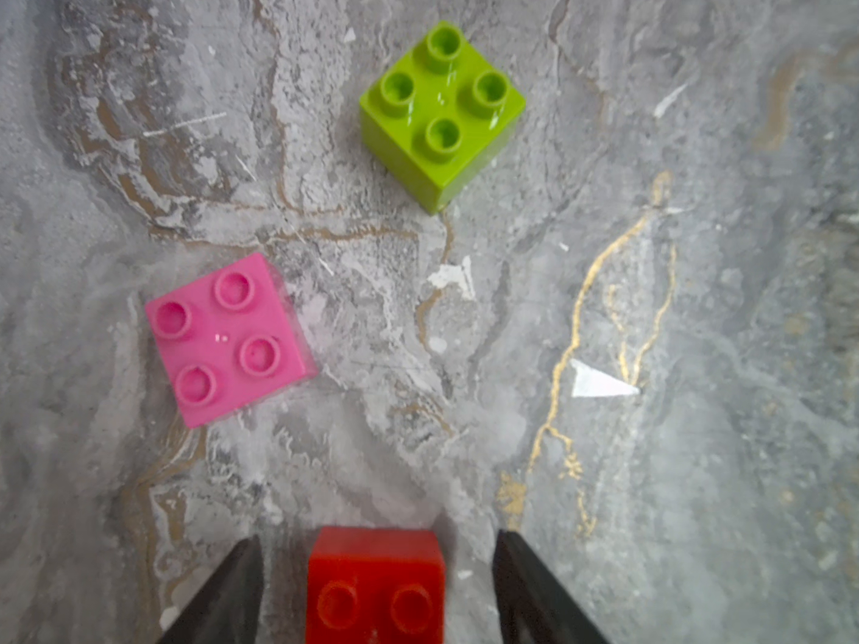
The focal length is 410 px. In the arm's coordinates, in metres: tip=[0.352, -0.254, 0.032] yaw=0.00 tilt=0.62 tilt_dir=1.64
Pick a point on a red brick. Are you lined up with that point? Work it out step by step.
Red brick: pixel (374, 598)
Going straight down, the gripper lands at: (379, 553)
Offset right in the image ≈ -0.001 m
Offset up in the image ≈ -0.008 m
Image right, in the arm's axes = (cos(yaw), sin(yaw)) = (cos(0.00), sin(0.00)) = (1.000, 0.000)
Image up, in the arm's axes = (-sin(yaw), cos(yaw)) = (0.000, 1.000)
Move = offset right · image right + offset up · image up = -0.001 · (1.000, 0.000) + (-0.008) · (0.000, 1.000) = (-0.001, -0.008) m
New position = tip + move = (0.352, -0.254) + (-0.001, -0.008) = (0.351, -0.262) m
Length of the move = √((-0.001)² + (-0.008)²) = 0.008 m
Lined up (within 0.02 m)? 0.008 < 0.02, so yes
